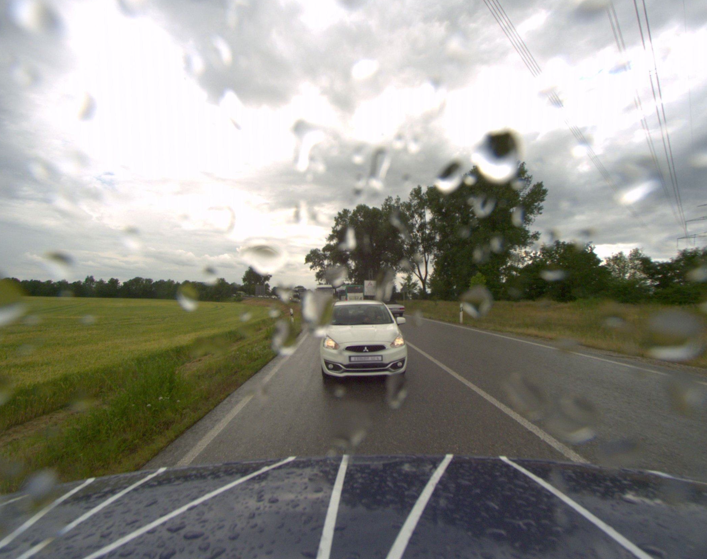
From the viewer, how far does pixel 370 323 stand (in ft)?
24.9

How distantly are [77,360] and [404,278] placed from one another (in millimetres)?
48394

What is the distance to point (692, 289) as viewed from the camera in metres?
31.8

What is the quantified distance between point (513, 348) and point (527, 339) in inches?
93.4

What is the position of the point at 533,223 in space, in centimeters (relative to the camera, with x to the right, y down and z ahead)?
(3690, -1129, 6454)

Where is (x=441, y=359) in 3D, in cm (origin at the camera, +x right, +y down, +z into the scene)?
(232, 212, 797)

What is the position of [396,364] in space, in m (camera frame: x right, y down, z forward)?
(0.83, 1.65, 5.82)

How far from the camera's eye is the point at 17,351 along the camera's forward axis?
11515 mm

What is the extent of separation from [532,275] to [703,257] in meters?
18.7

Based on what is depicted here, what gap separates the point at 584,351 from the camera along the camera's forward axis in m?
8.53

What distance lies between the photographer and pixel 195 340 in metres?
14.1

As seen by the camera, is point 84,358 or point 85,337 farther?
point 85,337

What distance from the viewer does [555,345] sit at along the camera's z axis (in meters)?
9.66

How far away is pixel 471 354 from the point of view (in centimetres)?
833

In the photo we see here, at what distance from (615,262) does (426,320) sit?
39682mm

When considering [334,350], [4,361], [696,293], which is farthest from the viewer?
[696,293]

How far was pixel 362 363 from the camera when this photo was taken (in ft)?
18.2

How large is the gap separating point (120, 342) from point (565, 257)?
61.6m

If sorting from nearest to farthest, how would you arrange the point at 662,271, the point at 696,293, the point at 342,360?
the point at 342,360
the point at 696,293
the point at 662,271

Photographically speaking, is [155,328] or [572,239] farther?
[572,239]

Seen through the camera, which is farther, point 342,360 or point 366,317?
point 366,317

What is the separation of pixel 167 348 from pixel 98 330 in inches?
495

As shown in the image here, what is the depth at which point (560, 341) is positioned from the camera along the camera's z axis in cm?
1018
